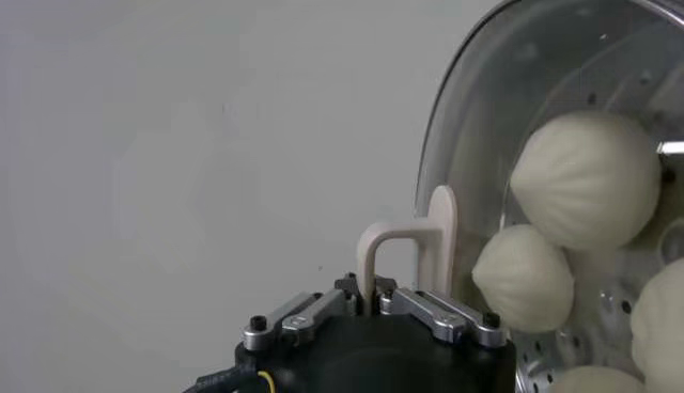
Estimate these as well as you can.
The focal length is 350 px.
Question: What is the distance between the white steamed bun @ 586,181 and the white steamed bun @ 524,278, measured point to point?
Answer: Best guess: 3.4 in.

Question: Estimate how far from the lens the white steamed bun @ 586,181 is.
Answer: Roughly 6.8 in from the viewpoint.

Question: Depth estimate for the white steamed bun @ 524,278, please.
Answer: I'd say 9.1 in.

